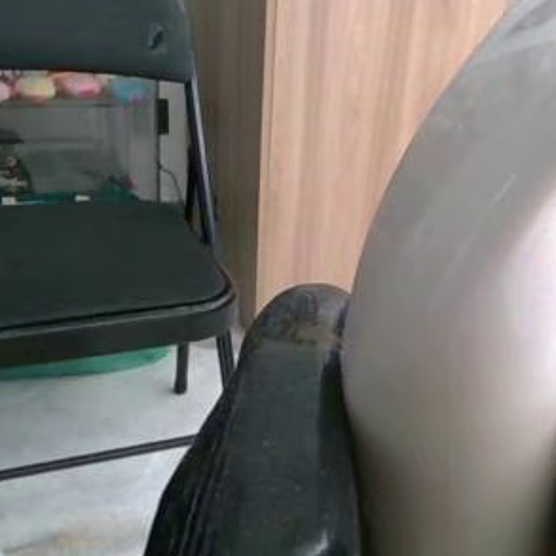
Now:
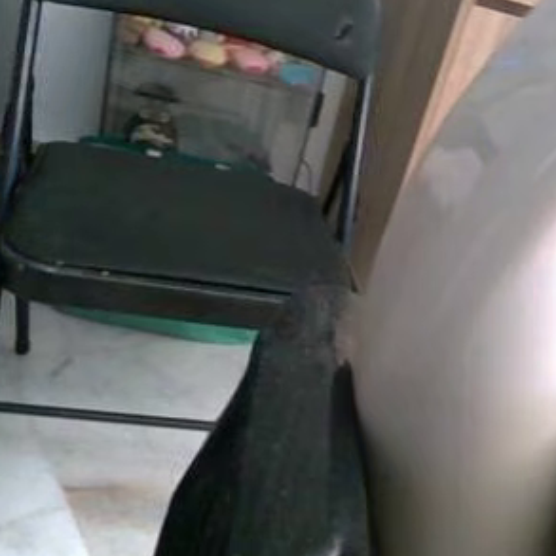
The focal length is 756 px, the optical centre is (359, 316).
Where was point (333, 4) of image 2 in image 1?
[139, 16]
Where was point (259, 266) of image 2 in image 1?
[131, 287]
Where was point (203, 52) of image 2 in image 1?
[30, 87]
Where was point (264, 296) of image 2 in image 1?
[143, 315]
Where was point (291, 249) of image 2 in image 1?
[160, 262]
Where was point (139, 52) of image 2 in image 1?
out of view
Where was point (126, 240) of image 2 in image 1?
out of view
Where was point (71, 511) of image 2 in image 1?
out of view
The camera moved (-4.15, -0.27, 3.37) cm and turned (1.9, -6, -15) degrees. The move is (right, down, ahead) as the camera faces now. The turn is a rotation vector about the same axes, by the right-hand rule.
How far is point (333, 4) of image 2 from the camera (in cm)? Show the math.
In image 1: (139, 16)
Lens distortion: small
With the camera's turn undone = (139, 16) rotated by (-1.9, 6, 15) degrees = (302, 15)
Parallax in x = 302 - 333 = -31 px
Pixels from centre = 302 - 359 = -57 px
Depth = (focal length * move right - pixels from centre * move ahead) / parallax = (756 * (-4.15) - (-57) * 3.37) / (-31) = (-3137.4 - (-192.09)) / (-31) = -2945.31 / (-31) = 95.0 cm
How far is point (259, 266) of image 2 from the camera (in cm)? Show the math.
In image 1: (131, 287)
Lens distortion: small
With the camera's turn undone = (131, 287) rotated by (-1.9, 6, 15) degrees = (226, 266)
Parallax in x = 226 - 259 = -33 px
Pixels from centre = 226 - 359 = -133 px
Depth = (focal length * move right - pixels from centre * move ahead) / parallax = (756 * (-4.15) - (-133) * 3.37) / (-33) = (-3137.4 - (-448.21)) / (-33) = -2689.19 / (-33) = 81.5 cm
